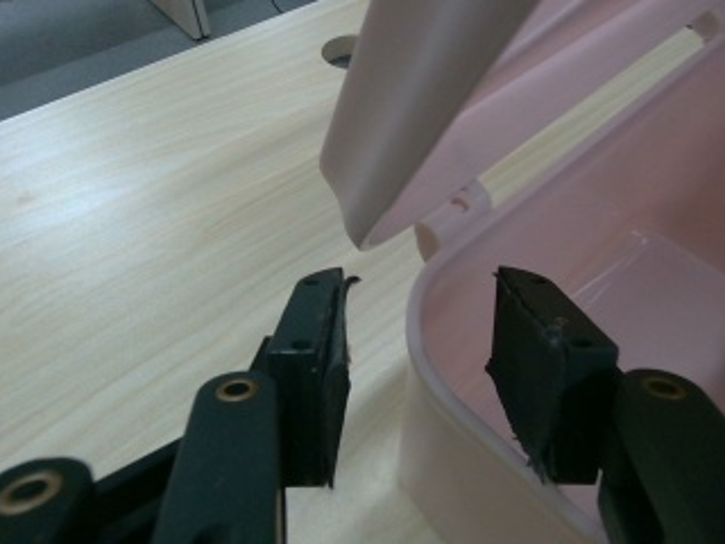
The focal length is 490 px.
[request] Along the camera's viewing axis, how much farther is the point at (710, 379) than the point at (510, 522)?
1. 2.6 inches 2. 3.7 inches 3. 5.3 inches
[reply] 3
[request] Depth reading at the point at (26, 309)?
1. 10.0 inches 2. 16.0 inches 3. 6.3 inches
[reply] 1
[request] I'd like the distance from the camera to the point at (714, 386).
1. 8.9 inches 2. 16.8 inches
[reply] 1
[request] What distance is there between the point at (510, 522) and the point at (28, 98)?
1. 133.1 inches 2. 68.9 inches
[reply] 2
[request] Please give distance of the point at (424, 284) from the point at (710, 379).
1. 8.1 inches 2. 15.9 inches
[reply] 1
[request] Is it the case that the point at (28, 98) lies farther from the camera than the point at (384, 418)?
1. Yes 2. No
[reply] 1
